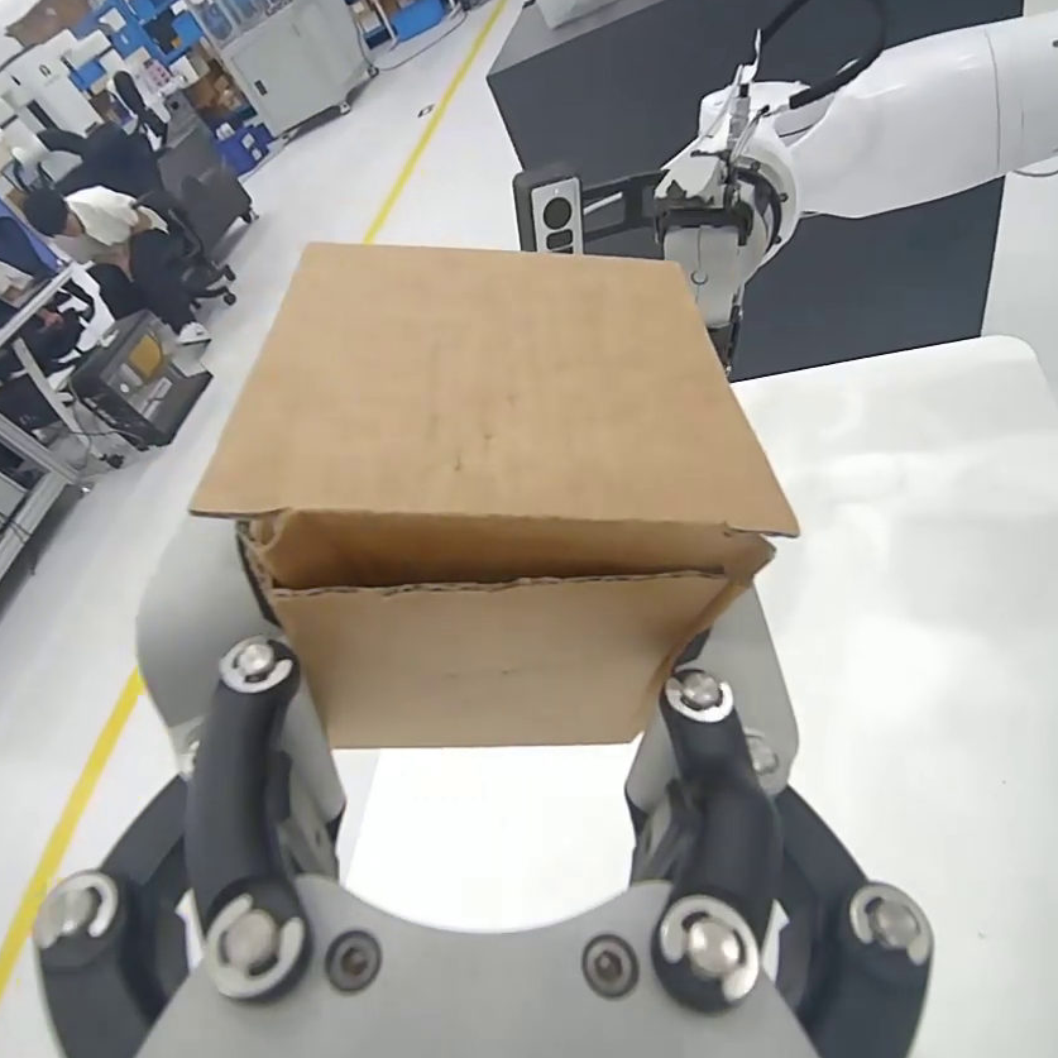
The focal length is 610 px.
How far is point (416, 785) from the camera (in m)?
0.55
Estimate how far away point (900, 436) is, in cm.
53.1
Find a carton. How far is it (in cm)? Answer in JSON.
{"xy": [489, 410], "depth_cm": 9.4}
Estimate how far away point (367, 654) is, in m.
0.10
